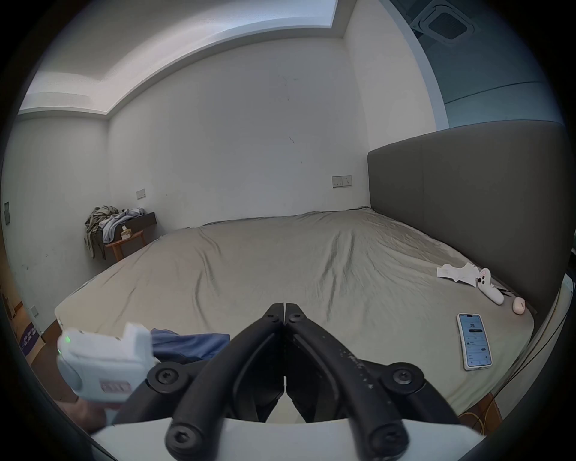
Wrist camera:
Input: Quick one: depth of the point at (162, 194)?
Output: 1.499 metres
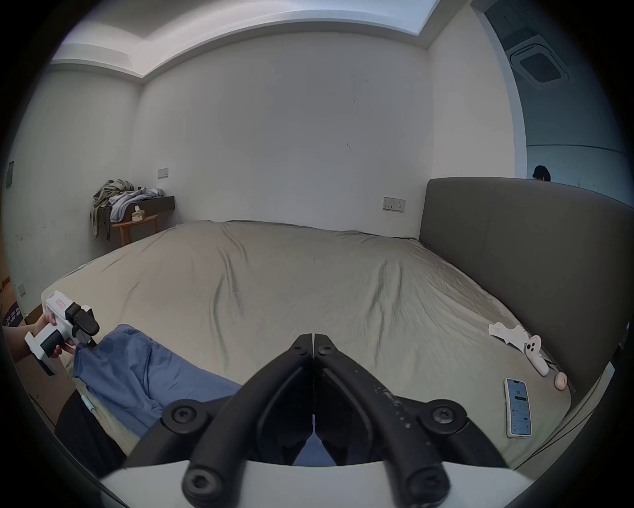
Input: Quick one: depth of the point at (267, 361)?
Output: 0.313 metres
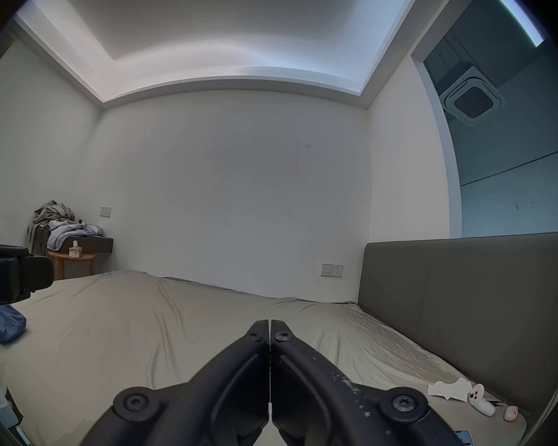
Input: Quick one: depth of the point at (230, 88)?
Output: 1.621 metres
